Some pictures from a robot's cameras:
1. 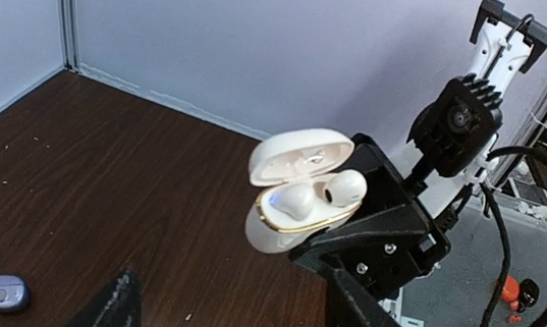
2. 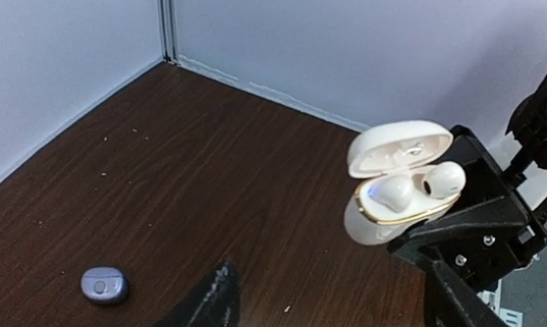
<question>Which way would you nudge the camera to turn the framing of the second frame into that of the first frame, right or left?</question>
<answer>Right</answer>
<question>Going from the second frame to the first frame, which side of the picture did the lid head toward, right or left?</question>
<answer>Left</answer>
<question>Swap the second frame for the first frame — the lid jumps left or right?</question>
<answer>Left</answer>
